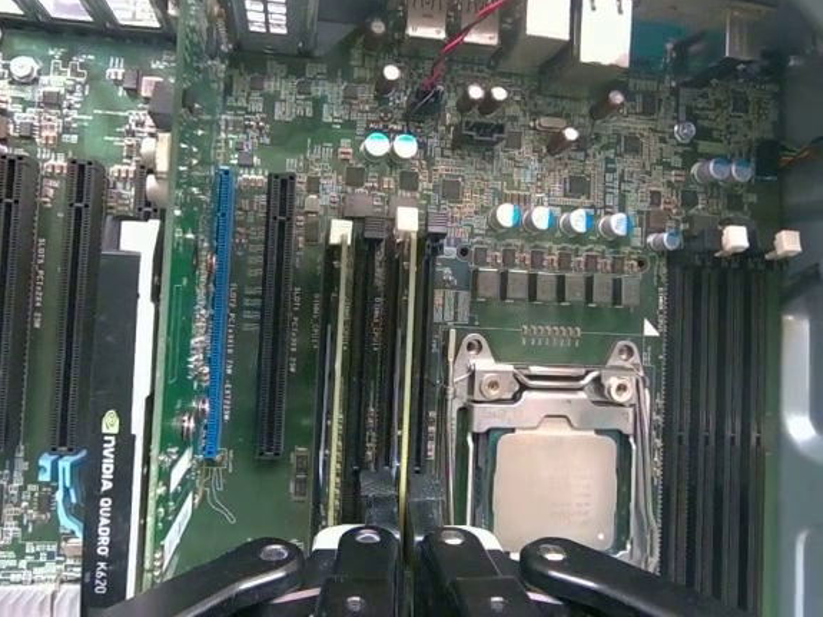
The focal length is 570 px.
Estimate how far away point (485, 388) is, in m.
0.188
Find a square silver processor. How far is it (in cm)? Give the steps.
Position in the image: (554, 484)
Endpoints: (493, 488), (616, 488)
Apparent span = 616 - 493 = 123 px
Real span ≈ 4.3 cm
Distance = focal length * real span / apparent span = 570 * 4.3 / 123 = 19.9 cm
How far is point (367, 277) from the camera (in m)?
0.188
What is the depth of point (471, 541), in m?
0.112
